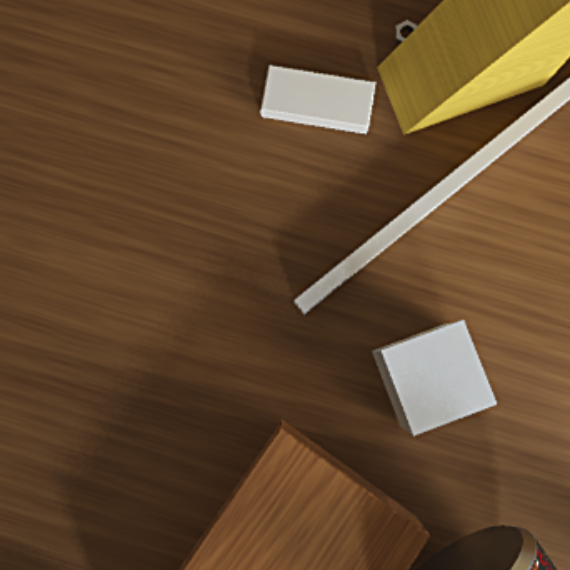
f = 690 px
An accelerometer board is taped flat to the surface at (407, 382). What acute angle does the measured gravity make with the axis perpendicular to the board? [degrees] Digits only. 0
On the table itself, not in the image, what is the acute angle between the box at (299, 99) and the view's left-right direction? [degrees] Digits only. 10
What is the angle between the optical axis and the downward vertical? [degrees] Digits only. 6
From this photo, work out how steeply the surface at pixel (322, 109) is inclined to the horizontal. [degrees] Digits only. 1
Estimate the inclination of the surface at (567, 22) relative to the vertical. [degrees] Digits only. 0
